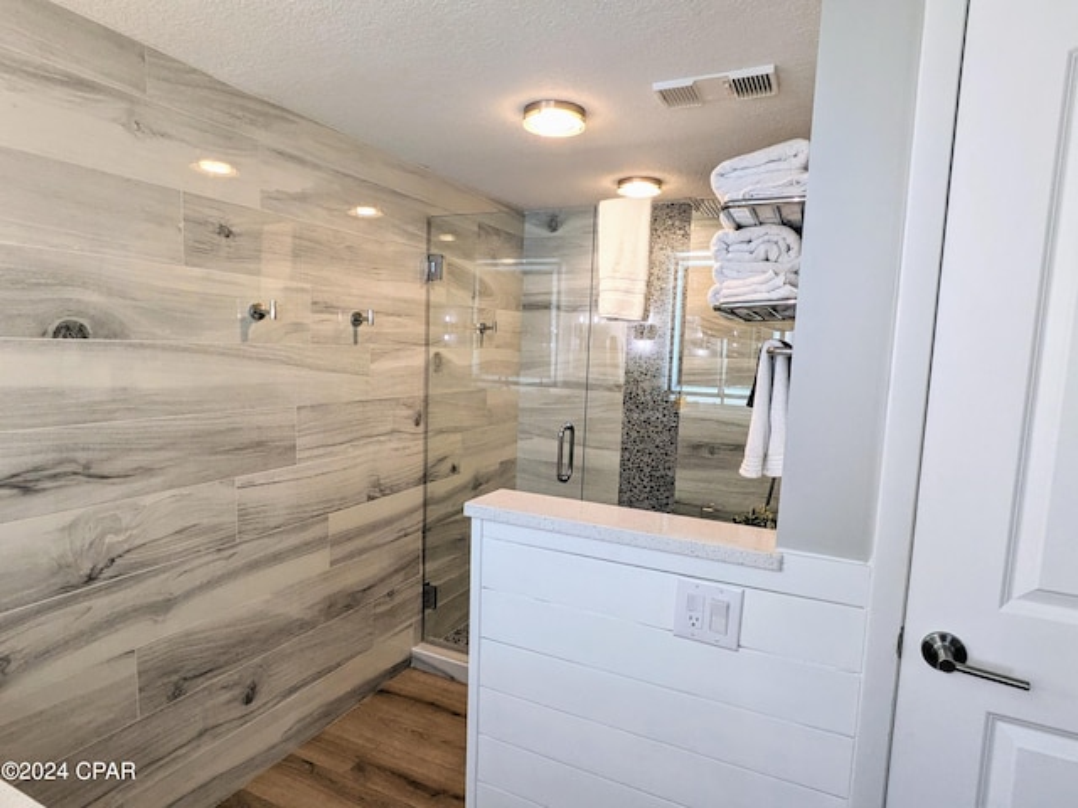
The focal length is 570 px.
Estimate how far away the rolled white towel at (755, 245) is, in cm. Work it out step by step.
Opposite edges: (711, 243), (800, 243)
Real span ≈ 19.9 cm
Span in the image = 800 − 711 = 89 px
Distance = focal length × real span ÷ span in the image = 570 × 19.9 ÷ 89 = 127.4 cm
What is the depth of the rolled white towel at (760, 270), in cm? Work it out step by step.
Opposite edges: (712, 272), (799, 265)
Real span ≈ 19.4 cm
Span in the image = √((799 − 712)² + (272 − 265)²) = 87 px
Distance = focal length × real span ÷ span in the image = 570 × 19.4 ÷ 87 = 127.1 cm
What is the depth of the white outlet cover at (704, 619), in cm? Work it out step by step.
Opposite edges: (674, 609), (741, 620)
Real span ≈ 14.5 cm
Span in the image = √((741 − 674)² + (620 − 609)²) = 68 px
Distance = focal length × real span ÷ span in the image = 570 × 14.5 ÷ 68 = 121.5 cm
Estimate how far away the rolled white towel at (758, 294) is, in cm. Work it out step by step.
Opposite edges: (710, 299), (797, 291)
Real span ≈ 19.0 cm
Span in the image = √((797 − 710)² + (299 − 291)²) = 87 px
Distance = focal length × real span ÷ span in the image = 570 × 19.0 ÷ 87 = 124.5 cm
